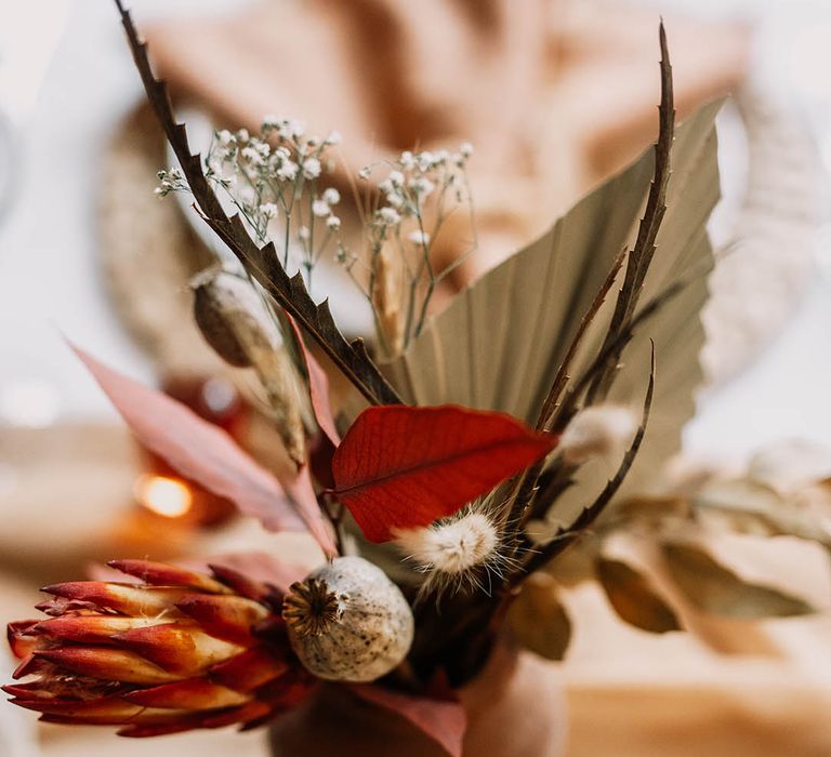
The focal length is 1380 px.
[request] The speckled seed pod seen at column 348, row 621 — how wide is it in reality? Use a full sentence.
[reply] The speckled seed pod seen at column 348, row 621 has a width of 3.8 cm.
[request] Depth to the speckled seed pod seen at column 348, row 621, please. Use a full sentence.
[reply] The speckled seed pod seen at column 348, row 621 appears at a camera distance of 42.2 cm.
